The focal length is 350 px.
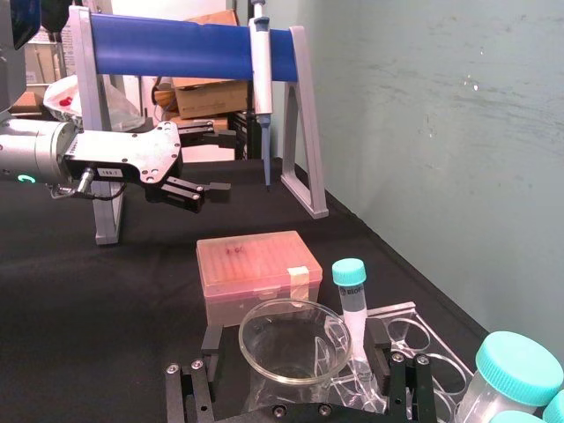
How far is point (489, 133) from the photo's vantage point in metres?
0.619

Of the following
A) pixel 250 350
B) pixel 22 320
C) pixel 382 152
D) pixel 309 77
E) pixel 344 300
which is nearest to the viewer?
pixel 250 350

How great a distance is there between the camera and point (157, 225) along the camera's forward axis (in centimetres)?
50.6

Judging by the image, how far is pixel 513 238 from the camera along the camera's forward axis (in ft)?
1.966

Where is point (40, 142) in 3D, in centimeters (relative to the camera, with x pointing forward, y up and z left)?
(29.6, 6.0, 20.7)

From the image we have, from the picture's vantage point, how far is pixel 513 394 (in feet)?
0.528

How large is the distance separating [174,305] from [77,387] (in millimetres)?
110

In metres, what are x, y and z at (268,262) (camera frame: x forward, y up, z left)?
(0.356, -0.051, 0.013)

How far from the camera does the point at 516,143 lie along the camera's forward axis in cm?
57.3

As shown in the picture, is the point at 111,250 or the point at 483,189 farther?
the point at 483,189

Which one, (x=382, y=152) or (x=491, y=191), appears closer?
(x=491, y=191)

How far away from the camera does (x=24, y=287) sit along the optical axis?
374 millimetres

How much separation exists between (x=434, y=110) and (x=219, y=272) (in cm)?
61.7

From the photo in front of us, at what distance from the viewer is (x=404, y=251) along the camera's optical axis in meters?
0.878

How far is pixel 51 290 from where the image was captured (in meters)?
0.372

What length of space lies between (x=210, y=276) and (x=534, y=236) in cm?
53.9

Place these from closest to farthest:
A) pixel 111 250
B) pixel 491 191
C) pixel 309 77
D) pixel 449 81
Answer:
pixel 111 250 → pixel 309 77 → pixel 491 191 → pixel 449 81

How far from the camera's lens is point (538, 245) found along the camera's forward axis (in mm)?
558

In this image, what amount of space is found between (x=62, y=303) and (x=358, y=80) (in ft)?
2.942

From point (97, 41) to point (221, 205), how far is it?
28.1 centimetres

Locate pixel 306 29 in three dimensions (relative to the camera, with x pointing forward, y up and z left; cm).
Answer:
(124.3, 66.0, -9.1)

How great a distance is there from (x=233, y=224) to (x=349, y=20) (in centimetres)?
78.1

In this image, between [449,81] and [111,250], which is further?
[449,81]
